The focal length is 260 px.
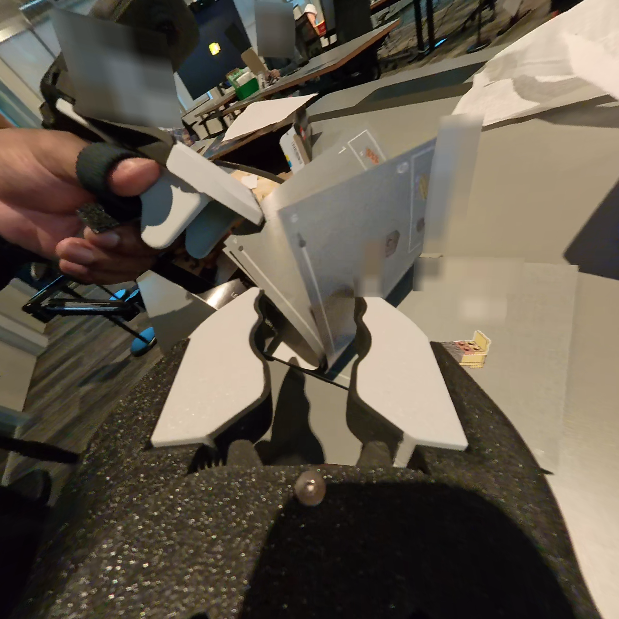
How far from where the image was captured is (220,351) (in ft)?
0.28

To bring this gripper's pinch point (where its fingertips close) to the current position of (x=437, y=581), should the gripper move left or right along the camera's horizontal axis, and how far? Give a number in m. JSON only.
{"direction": "right", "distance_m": 0.020}

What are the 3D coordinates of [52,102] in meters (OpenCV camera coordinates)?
(-0.160, -0.130, 0.162)

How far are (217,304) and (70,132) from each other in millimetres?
139

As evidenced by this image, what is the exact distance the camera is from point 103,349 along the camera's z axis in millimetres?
2091

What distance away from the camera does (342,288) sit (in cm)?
14.4

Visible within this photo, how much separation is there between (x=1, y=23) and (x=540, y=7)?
24.392 ft

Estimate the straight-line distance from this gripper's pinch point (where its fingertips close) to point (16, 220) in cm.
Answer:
19.8

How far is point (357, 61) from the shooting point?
2.26m

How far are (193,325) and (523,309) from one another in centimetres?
30.5

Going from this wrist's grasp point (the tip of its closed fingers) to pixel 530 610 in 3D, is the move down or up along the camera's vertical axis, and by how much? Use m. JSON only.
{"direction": "down", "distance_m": 0.053}

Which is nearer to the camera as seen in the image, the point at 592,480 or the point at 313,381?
the point at 592,480

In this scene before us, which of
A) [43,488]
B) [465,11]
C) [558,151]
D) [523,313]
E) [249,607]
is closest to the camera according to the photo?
[249,607]

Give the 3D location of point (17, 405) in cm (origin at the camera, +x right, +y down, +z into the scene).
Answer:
(-220.8, 72.8, 196.4)

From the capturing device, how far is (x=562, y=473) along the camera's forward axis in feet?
0.37

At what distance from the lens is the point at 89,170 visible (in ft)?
0.44

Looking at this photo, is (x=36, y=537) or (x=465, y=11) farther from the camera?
(x=465, y=11)

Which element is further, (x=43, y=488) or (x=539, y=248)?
(x=43, y=488)

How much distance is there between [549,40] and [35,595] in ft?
1.56

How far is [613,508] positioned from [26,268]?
2300 mm

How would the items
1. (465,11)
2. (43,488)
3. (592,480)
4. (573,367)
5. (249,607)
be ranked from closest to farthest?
(249,607), (592,480), (573,367), (43,488), (465,11)

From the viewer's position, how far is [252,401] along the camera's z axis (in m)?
0.07

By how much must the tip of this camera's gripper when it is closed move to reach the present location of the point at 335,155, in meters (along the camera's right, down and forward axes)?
(0.017, -0.088, 0.020)

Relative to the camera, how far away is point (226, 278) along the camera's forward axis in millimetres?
198

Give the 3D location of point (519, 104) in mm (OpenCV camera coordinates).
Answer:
(237, -231, 293)

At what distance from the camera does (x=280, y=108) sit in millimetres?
474

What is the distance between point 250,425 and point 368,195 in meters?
0.12
